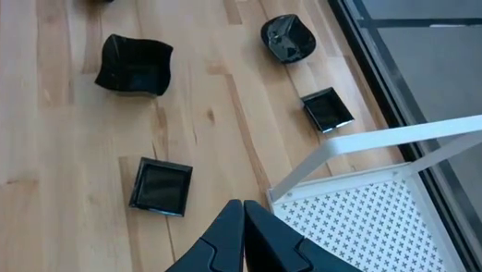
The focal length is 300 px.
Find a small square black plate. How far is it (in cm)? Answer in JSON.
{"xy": [162, 183], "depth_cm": 35.4}
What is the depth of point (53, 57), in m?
0.40
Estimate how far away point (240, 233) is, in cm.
7.8
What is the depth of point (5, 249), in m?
0.30
